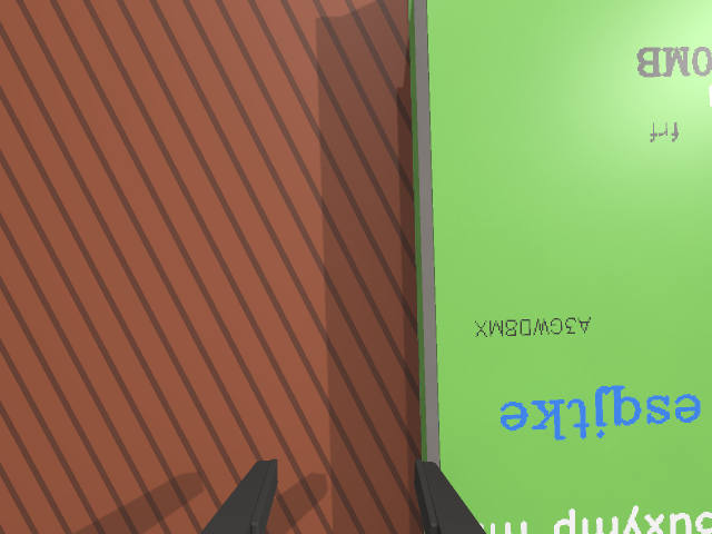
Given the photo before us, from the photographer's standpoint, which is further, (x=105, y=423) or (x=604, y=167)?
(x=105, y=423)

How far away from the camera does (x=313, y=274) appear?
4.63 inches

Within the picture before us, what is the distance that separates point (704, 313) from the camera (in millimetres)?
96

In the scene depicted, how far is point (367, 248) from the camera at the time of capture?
0.118 m

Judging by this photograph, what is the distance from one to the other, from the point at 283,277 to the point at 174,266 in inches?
1.20

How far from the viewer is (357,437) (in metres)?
0.119

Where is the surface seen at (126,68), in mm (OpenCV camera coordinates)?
(-63, -55, 115)

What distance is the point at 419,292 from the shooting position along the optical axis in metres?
0.117

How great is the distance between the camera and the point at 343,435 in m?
0.119

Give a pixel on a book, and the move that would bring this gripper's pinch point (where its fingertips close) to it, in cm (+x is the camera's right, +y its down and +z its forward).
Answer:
(565, 260), offset (5.0, -4.8, -0.1)

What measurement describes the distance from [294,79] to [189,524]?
5.07 inches

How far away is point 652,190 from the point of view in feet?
0.312

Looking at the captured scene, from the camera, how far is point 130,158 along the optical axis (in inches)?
4.54

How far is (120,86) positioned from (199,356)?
78 mm

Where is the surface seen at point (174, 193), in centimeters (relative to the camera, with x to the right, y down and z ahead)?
(-5.1, -2.1, 11.6)

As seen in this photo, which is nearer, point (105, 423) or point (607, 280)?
point (607, 280)

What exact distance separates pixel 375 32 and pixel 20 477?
15.9cm
